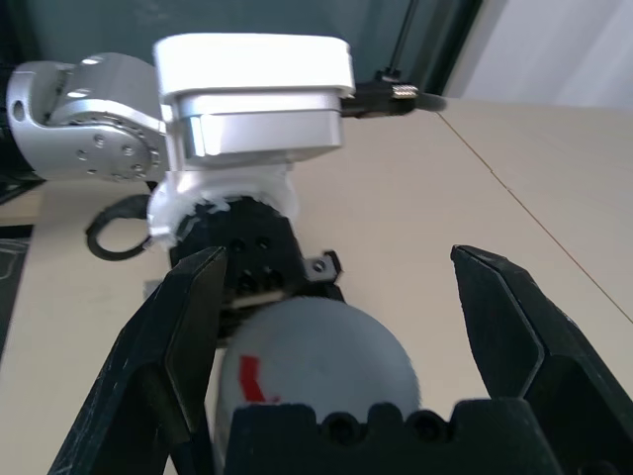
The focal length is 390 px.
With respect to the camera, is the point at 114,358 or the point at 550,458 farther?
the point at 114,358

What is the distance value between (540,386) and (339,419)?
0.143ft

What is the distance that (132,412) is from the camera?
7.0cm

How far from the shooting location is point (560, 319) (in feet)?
0.271

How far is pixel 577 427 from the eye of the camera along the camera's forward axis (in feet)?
0.234

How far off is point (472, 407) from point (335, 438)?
0.072 ft

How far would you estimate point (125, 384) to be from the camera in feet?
0.227

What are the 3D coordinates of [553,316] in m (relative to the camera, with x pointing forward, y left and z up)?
(0.083, -0.052, -0.017)

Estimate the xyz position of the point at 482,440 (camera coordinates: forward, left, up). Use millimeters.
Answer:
(56, -25, -29)

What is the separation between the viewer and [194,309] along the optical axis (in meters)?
0.093

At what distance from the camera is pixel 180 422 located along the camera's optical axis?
3.21 inches

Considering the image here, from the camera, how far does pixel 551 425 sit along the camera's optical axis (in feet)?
0.253

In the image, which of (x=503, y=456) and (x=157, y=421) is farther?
(x=157, y=421)

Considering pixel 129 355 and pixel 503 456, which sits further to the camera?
pixel 129 355

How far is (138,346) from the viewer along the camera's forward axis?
0.250 ft

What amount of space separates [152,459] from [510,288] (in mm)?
86
